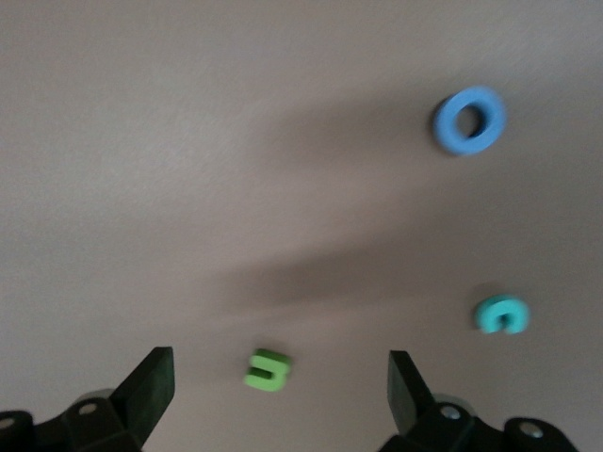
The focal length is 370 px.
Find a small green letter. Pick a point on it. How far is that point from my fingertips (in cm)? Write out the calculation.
Where the fingertips would meet: pixel (281, 368), depth ≈ 16.4 cm
Small green letter: pixel (268, 368), depth ≈ 23.3 cm
Ahead = object depth − fingertip depth = 23.3 − 16.4 = 6.9 cm
Right of the fingertips ≈ -1.2 cm
Down from the fingertips ≈ 2.6 cm
Distance = √(ahead² + right² + down²) = √(6.9² + (-1.2)² + 2.6²) = 7.5 cm
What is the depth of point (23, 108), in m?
0.20
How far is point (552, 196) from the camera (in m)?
0.21
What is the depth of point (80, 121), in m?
0.20
